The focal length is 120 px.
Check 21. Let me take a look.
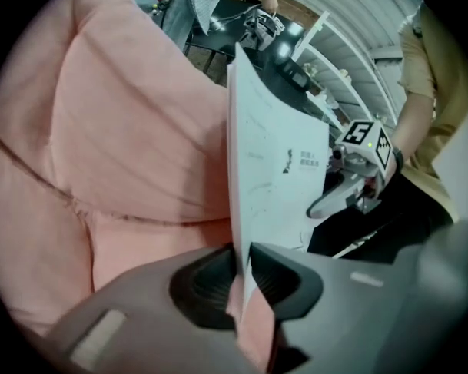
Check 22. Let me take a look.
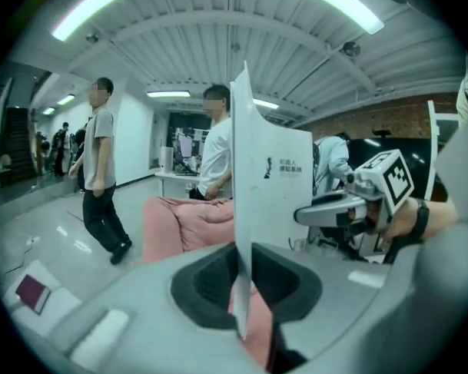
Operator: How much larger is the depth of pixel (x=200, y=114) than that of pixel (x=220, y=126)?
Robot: 307.7 cm.
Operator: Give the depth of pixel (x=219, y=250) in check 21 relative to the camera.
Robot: 9.0 cm.
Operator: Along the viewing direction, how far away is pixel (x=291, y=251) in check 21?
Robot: 8.0 cm.
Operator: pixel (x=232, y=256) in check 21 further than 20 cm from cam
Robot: No.
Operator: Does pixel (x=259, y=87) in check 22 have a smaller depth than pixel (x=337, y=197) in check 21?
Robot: No.
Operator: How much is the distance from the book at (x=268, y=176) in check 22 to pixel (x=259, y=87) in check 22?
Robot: 331.9 cm.
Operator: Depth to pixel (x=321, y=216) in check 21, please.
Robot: 13.6 cm.
